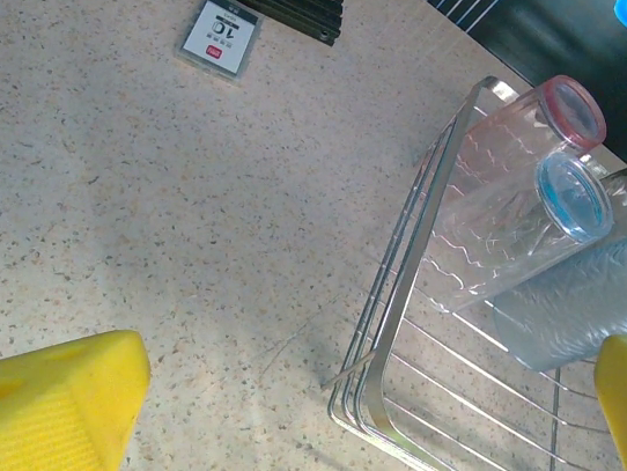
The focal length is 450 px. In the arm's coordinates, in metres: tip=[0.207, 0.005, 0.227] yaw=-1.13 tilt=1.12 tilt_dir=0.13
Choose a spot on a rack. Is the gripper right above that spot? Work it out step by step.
Rack: at (428, 389)
Spot straight below the gripper: (162, 425)
Gap right in the image ≈ 0.191 m
Gap up in the image ≈ 0.037 m
Image right, in the arm's axes = (cos(yaw), sin(yaw)) = (cos(-1.13), sin(-1.13)) = (0.427, -0.904)
Image up, in the arm's axes = (-sin(yaw), cos(yaw)) = (0.904, 0.427)
Move = gap right × image right + gap up × image up = 0.191 × (0.427, -0.904) + 0.037 × (0.904, 0.427) = (0.115, -0.157) m
New position = tip + move = (0.207, 0.005) + (0.115, -0.157) = (0.322, -0.152) m
Distance to move = √(0.115² + (-0.157)²) = 0.195 m
Lined up (within 0.02 m)? 0.195 ≥ 0.02, so no
